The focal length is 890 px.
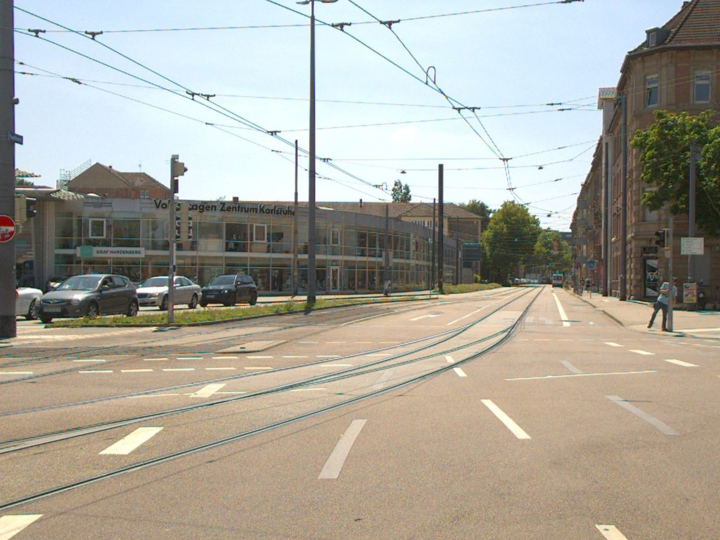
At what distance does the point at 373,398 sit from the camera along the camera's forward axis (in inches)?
448

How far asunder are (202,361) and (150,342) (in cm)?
476

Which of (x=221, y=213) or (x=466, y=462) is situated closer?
(x=466, y=462)

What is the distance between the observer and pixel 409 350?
1941 cm

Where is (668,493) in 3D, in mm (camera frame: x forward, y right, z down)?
(6195, 2162, 1496)

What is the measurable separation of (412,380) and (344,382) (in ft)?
3.41

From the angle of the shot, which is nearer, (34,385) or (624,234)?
(34,385)

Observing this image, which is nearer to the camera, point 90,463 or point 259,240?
point 90,463

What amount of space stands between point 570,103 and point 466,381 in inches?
447

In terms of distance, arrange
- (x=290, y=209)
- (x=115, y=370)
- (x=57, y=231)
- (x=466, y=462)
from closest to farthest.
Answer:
1. (x=466, y=462)
2. (x=115, y=370)
3. (x=57, y=231)
4. (x=290, y=209)

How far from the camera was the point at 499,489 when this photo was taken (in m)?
6.24

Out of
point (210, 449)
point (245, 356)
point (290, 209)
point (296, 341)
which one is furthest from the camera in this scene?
point (290, 209)

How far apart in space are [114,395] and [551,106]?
1452 centimetres

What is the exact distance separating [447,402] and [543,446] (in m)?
3.15

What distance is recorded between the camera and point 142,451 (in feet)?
25.7

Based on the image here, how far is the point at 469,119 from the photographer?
25593 mm

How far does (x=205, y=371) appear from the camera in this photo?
576 inches

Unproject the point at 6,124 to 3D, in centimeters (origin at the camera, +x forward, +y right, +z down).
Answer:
(2085, -823, -322)

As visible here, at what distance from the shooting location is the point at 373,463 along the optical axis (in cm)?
715

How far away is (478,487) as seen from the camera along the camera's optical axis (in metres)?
6.31

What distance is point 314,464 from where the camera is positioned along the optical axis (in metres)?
7.16

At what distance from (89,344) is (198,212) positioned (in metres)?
52.1

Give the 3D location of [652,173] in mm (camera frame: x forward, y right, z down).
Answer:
(47194, 15593, -4864)
